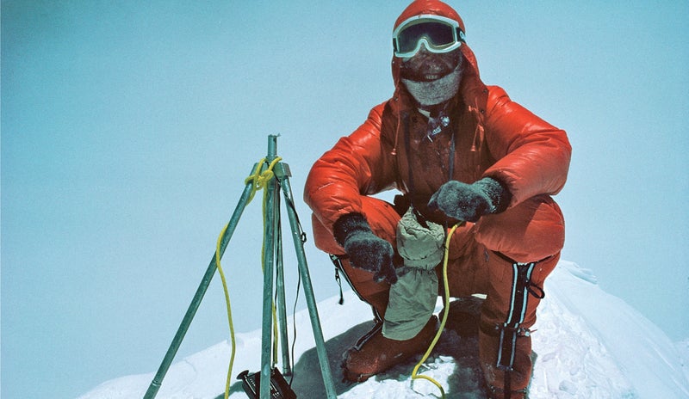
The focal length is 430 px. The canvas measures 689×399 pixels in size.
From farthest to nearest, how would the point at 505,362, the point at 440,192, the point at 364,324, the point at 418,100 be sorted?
the point at 364,324 → the point at 418,100 → the point at 505,362 → the point at 440,192

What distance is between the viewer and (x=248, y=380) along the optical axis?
1.45m

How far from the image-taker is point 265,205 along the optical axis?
135 cm

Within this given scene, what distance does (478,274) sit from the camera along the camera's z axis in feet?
5.21

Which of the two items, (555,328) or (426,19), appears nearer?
(426,19)

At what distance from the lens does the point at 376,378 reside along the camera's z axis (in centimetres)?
152

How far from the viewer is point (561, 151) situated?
1.25m

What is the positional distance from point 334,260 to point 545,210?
719 mm

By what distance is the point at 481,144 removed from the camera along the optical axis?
4.94 ft

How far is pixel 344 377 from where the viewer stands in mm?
1582

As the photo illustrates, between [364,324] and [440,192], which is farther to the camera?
[364,324]

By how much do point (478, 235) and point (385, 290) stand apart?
1.56ft

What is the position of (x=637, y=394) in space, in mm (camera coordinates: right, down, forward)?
(991, 659, 1440)

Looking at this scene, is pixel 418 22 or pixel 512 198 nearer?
pixel 512 198

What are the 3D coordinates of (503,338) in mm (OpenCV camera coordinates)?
(508, 445, 1363)

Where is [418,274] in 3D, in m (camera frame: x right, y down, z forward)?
(0.25, 0.26, 1.45)

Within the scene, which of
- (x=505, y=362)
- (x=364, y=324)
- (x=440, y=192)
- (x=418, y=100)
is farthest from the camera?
(x=364, y=324)

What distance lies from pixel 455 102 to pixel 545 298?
41.6 inches

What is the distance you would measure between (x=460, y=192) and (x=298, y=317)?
1658mm

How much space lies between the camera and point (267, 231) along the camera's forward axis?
1312 mm

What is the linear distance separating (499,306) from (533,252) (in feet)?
0.99

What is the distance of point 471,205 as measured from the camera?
1.08 metres

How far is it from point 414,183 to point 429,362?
0.66 metres
